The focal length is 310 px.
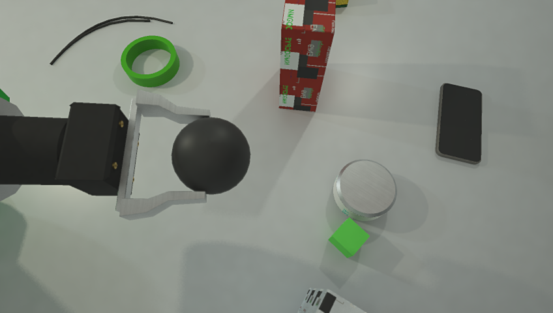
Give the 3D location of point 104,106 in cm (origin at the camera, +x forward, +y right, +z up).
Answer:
(23.5, -13.3, 3.8)

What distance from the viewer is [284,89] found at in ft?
1.520

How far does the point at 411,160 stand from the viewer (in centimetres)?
48.0

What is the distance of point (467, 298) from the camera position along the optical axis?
40.4 centimetres

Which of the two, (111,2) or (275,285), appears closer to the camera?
(275,285)

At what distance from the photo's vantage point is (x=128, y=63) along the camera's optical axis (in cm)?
52.9

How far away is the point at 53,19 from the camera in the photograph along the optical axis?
587mm

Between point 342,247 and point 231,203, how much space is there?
0.167m

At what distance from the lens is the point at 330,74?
1.780ft

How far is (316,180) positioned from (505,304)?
294 millimetres

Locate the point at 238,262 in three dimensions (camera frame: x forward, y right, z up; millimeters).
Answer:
(419, -52, -145)

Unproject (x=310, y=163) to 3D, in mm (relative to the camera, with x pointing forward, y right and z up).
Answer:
(477, 53, -11)

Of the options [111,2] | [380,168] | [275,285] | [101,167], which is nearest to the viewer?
[101,167]

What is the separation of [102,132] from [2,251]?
348mm

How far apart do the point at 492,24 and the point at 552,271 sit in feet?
1.475

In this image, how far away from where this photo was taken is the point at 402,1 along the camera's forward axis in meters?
0.613

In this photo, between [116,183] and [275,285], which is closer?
[116,183]

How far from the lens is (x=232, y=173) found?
0.243m

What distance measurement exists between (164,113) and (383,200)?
0.304m

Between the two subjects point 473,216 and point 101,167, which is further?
point 473,216

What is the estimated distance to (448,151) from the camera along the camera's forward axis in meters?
0.478

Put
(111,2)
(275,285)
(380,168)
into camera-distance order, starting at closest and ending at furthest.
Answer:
(275,285) → (380,168) → (111,2)

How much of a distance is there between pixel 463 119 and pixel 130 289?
56.1 centimetres
